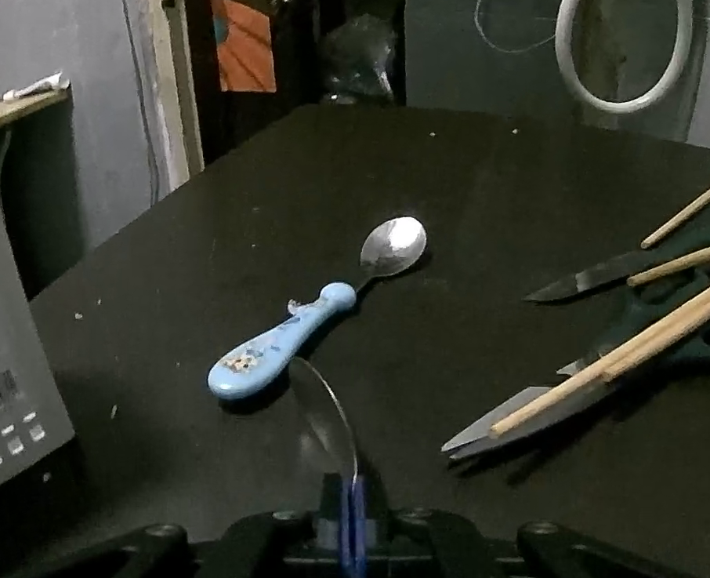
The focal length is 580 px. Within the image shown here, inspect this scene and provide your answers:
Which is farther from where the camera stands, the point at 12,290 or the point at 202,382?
the point at 202,382

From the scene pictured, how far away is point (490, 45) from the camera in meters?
1.10

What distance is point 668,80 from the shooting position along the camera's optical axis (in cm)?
66.3

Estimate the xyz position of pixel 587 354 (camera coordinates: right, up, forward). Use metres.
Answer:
(0.102, -0.027, 0.239)

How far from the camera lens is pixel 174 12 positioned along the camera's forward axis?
92.5 cm

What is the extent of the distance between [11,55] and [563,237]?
1.16 m

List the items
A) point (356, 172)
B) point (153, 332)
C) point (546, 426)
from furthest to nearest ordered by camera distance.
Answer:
point (356, 172)
point (153, 332)
point (546, 426)

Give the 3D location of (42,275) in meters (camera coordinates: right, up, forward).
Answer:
(-0.757, 0.047, 1.271)

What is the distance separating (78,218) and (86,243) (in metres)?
0.06

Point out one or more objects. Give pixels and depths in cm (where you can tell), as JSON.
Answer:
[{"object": "spoon", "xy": [329, 423]}, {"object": "looped hose", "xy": [623, 31], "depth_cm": 71.9}, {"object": "black table", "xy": [576, 510], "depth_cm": 17.0}]

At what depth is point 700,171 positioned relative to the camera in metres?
0.47

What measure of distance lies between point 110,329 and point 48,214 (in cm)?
108.8

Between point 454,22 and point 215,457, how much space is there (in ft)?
3.73

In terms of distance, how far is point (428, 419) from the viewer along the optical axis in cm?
21.2

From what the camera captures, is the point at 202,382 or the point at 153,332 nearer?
the point at 202,382

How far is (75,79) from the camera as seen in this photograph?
992 millimetres

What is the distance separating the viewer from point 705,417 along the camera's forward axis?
0.20 meters

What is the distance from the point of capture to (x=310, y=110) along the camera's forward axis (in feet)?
2.10
